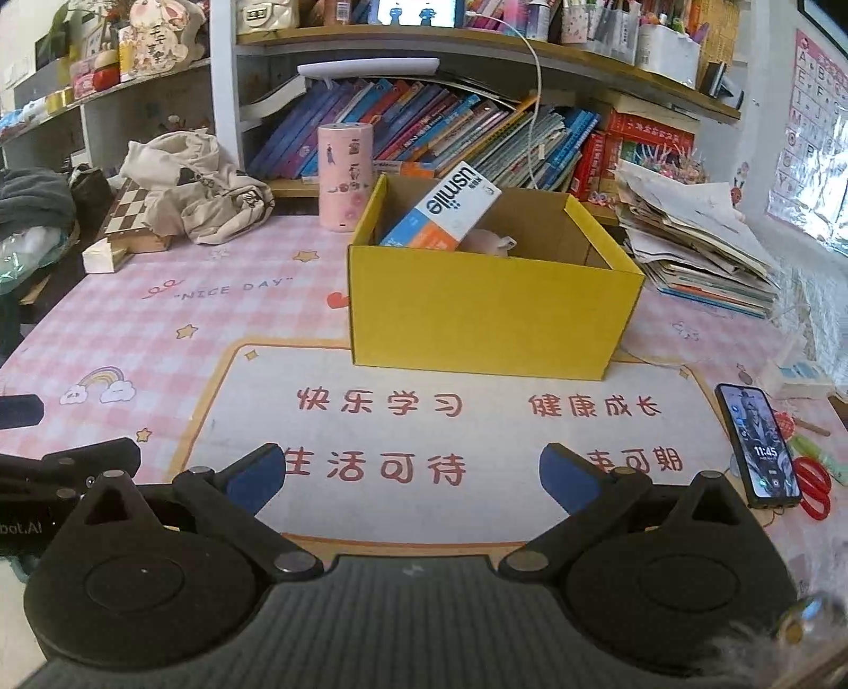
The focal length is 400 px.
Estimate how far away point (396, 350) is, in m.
0.342
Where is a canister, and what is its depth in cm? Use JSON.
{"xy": [344, 175], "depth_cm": 52.6}
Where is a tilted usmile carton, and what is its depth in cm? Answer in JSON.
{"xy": [444, 210], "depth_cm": 35.5}
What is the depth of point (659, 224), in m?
0.486
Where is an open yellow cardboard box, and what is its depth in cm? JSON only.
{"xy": [492, 324], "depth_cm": 31.7}
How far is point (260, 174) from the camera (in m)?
0.672
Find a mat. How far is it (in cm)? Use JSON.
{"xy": [371, 424], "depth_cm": 30.6}
